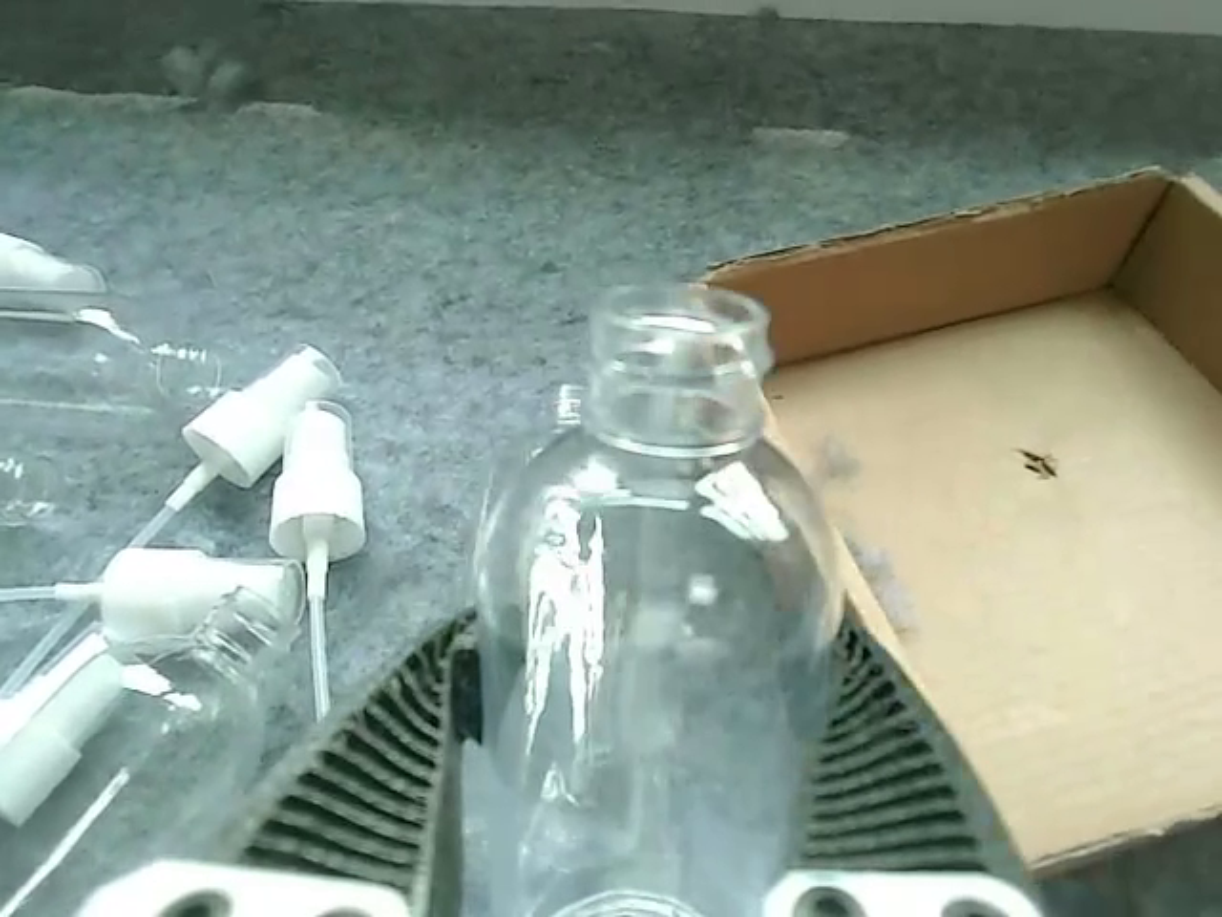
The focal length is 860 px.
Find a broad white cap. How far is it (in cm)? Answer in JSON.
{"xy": [235, 438], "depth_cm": 22.8}
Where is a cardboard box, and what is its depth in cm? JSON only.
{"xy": [1012, 362], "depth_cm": 25.8}
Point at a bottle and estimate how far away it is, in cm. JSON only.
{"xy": [128, 746], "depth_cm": 19.7}
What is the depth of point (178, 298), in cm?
29.2
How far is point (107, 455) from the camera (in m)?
0.250
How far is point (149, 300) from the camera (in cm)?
29.2
